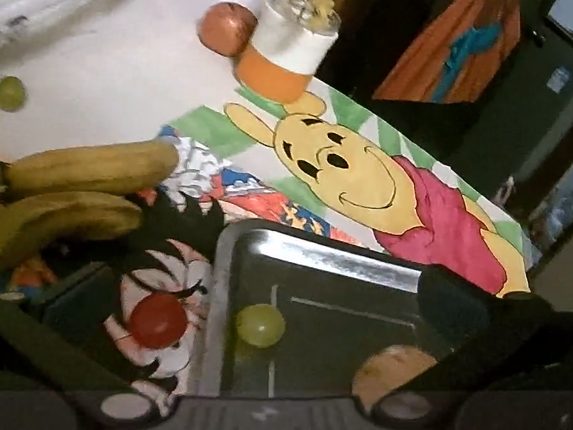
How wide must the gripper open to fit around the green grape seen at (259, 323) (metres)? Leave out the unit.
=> 0.028
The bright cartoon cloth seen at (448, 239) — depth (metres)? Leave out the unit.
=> 0.453
